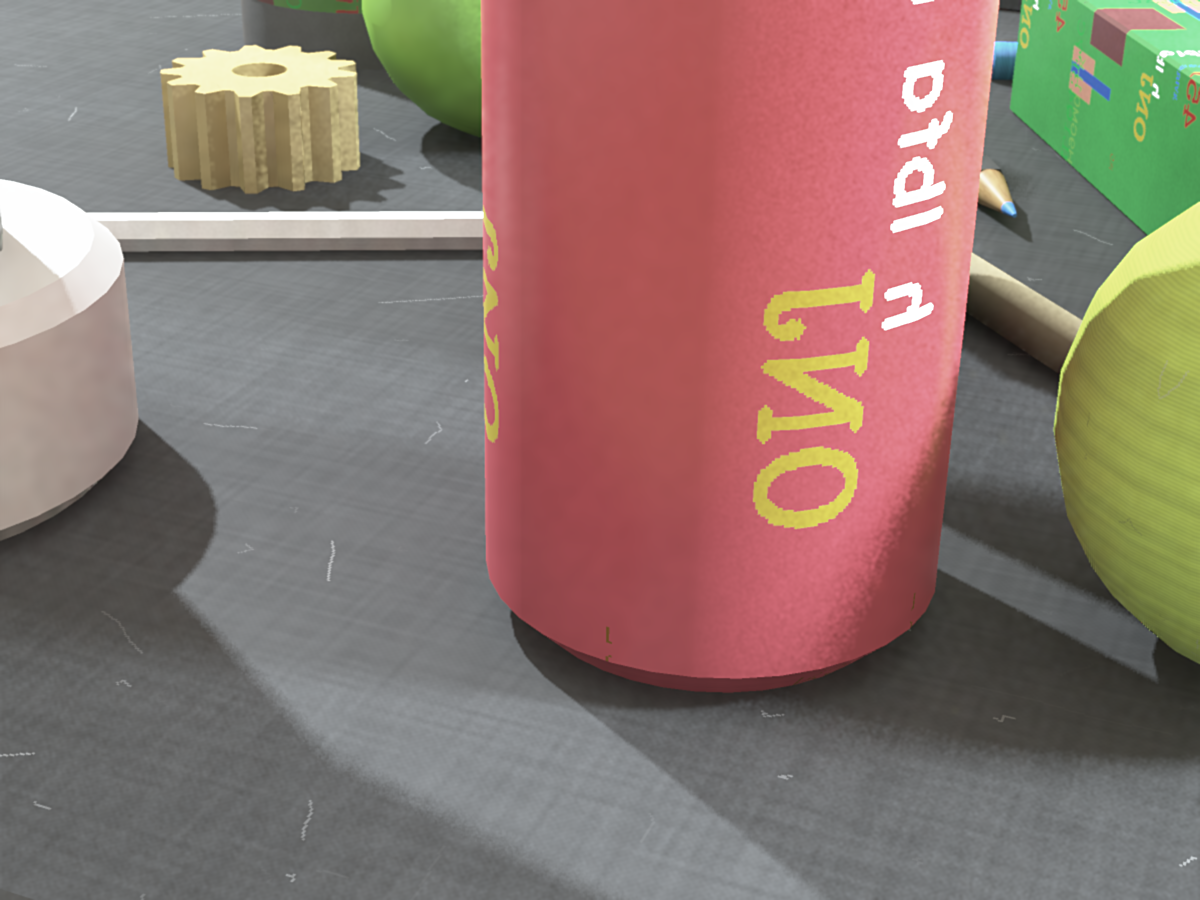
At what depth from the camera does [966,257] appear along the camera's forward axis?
0.235 metres

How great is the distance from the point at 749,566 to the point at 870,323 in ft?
0.108

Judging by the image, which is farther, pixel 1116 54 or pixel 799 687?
pixel 1116 54

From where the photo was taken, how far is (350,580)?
271 millimetres

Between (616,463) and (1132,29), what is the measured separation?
0.234 meters

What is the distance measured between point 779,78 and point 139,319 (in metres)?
0.183

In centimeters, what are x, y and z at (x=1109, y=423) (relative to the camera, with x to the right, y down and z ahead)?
(6.1, -0.3, 23.2)

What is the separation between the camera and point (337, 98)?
1.385 feet

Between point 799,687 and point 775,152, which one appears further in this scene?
point 799,687

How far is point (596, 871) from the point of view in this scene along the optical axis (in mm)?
214

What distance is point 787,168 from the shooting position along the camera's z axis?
0.690ft

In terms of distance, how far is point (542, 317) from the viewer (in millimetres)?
229

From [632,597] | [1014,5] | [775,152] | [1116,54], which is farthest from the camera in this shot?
[1014,5]

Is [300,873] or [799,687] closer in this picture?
[300,873]

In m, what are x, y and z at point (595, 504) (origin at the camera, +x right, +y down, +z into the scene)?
(-0.001, 0.007, 0.233)

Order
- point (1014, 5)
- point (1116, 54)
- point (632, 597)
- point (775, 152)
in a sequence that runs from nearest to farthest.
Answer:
1. point (775, 152)
2. point (632, 597)
3. point (1116, 54)
4. point (1014, 5)

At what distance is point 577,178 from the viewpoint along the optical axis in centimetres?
21.7

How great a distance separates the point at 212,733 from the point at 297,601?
0.032 metres

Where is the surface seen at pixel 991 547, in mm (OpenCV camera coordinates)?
(57, 14, 283)

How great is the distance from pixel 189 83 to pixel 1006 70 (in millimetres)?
218

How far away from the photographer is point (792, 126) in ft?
0.684

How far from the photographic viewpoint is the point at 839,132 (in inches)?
8.26

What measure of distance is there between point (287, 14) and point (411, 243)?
15.2 cm
